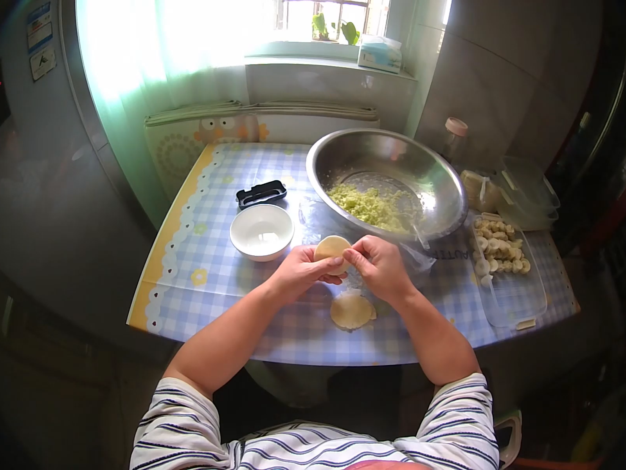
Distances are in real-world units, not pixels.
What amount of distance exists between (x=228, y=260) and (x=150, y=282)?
0.568 ft

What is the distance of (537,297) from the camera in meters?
0.399

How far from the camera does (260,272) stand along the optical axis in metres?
0.425

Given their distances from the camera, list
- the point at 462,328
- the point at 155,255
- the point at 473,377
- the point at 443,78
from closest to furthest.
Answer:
the point at 473,377
the point at 462,328
the point at 155,255
the point at 443,78

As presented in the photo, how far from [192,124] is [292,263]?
0.572m

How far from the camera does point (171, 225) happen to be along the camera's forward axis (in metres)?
0.469

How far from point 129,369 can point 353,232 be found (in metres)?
1.065

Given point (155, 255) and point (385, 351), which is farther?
point (155, 255)

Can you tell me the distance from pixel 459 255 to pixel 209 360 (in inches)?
20.71

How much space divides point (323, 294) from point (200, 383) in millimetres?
253

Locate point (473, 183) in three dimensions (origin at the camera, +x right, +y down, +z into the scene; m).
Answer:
(0.422, -0.132, 0.517)

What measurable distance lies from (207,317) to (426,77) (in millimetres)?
764

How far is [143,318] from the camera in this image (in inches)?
13.39

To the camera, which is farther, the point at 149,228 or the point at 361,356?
the point at 149,228

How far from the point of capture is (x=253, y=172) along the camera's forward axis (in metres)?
0.587

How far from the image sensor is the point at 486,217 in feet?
1.639

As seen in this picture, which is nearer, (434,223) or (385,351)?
(385,351)

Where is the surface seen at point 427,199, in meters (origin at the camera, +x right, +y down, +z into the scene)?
(0.282, -0.085, 0.542)

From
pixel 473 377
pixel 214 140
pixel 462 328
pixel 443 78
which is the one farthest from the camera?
pixel 214 140

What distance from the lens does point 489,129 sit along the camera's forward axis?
54.6 cm

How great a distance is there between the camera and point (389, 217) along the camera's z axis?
0.476 m

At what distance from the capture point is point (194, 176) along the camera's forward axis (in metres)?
0.571

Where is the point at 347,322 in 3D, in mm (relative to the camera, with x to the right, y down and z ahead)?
(56, 143, 374)
